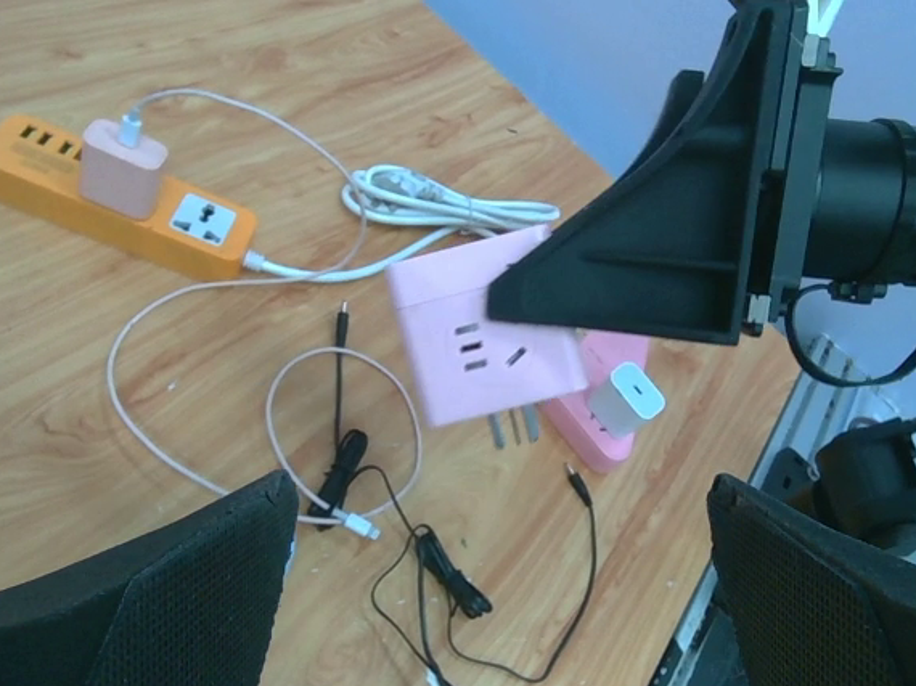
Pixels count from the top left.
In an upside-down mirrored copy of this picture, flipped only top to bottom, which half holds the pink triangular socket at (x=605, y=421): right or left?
right
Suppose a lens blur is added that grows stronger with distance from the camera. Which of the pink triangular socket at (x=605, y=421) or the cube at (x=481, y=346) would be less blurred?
the cube
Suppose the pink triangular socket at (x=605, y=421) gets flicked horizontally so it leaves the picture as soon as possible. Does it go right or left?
right
